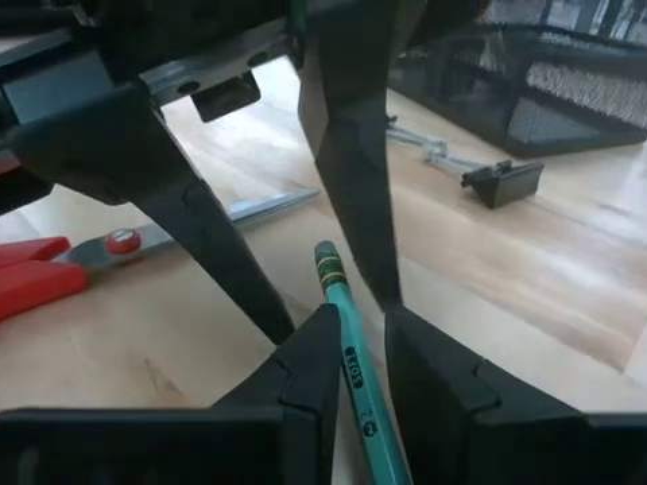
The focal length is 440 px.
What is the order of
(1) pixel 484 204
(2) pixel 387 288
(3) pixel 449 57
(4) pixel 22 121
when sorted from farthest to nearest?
(3) pixel 449 57
(1) pixel 484 204
(2) pixel 387 288
(4) pixel 22 121

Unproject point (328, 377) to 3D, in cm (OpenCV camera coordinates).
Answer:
(0.1, 2.1, 6.9)

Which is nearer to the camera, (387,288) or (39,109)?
(39,109)

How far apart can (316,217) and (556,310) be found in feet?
0.29

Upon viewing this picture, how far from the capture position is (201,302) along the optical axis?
13.0 cm

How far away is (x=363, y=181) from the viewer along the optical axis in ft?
0.36

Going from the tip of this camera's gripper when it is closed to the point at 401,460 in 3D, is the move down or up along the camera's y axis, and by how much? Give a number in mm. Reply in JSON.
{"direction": "down", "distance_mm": 24}

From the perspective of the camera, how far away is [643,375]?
0.387 feet

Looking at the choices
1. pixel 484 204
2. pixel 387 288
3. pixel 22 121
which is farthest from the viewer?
pixel 484 204

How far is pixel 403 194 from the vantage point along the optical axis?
194 mm

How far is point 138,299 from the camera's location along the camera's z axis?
0.421 feet

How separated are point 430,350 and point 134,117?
79 mm

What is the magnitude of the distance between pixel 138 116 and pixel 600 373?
0.438ft

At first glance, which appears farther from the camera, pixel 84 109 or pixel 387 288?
pixel 387 288

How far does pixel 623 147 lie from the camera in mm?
264

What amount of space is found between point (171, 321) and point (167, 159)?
1.84 inches

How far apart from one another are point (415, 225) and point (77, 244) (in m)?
0.12

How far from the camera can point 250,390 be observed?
64mm

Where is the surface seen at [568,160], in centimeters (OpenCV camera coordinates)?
(13.4, -4.5, 24.0)

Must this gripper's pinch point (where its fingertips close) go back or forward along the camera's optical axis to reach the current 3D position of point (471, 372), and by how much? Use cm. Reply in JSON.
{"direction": "back", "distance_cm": 3.9}

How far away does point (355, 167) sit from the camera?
110 millimetres

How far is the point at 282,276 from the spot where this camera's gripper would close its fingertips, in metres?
0.04

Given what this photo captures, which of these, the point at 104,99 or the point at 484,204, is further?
the point at 484,204

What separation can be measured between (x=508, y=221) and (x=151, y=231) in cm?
14.0

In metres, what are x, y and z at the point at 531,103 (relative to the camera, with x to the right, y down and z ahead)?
(0.109, -0.073, 0.228)

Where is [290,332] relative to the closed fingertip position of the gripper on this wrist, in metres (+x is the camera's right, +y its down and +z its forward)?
(-0.019, 0.005, 0.007)

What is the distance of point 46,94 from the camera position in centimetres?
9.3
